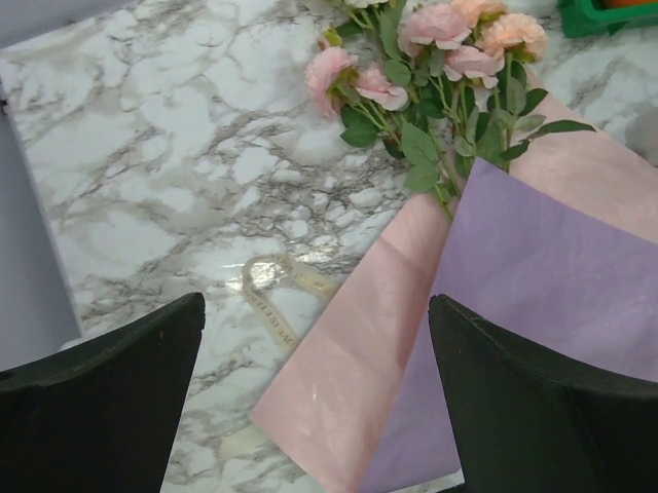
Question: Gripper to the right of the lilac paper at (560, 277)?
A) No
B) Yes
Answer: A)

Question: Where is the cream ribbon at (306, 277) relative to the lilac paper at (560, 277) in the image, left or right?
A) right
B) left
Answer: B)

